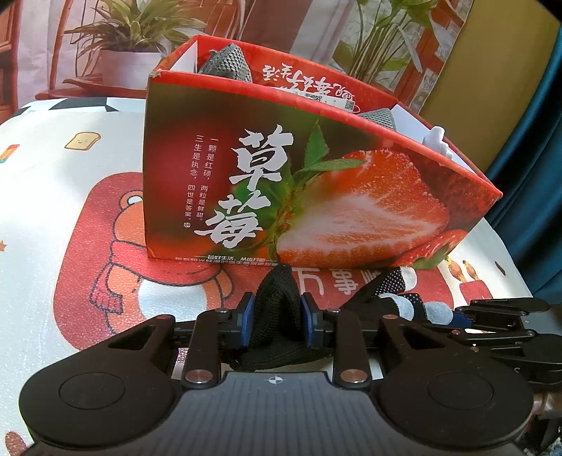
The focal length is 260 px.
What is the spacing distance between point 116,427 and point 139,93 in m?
0.575

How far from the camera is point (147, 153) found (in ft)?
0.378

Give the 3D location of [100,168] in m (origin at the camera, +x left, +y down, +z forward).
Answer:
(0.180, -0.068, 0.219)

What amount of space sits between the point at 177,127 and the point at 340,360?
0.115m

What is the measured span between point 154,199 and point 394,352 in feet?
0.449

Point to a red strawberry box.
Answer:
[316, 182]

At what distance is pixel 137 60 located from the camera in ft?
1.250

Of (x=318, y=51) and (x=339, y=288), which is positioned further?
(x=318, y=51)

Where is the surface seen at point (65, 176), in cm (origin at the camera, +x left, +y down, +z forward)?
(21.0, -5.8, 19.4)

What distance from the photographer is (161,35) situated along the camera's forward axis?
14.08 inches

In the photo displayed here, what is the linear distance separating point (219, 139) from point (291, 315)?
0.095 m

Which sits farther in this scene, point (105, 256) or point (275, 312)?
point (105, 256)

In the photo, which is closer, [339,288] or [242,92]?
[242,92]

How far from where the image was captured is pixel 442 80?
50.6 cm

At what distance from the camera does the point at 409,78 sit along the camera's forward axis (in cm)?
50.6

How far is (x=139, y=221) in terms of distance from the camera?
7.66 inches

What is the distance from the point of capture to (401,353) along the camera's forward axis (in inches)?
2.57

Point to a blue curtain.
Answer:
(534, 175)

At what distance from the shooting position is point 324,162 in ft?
0.456
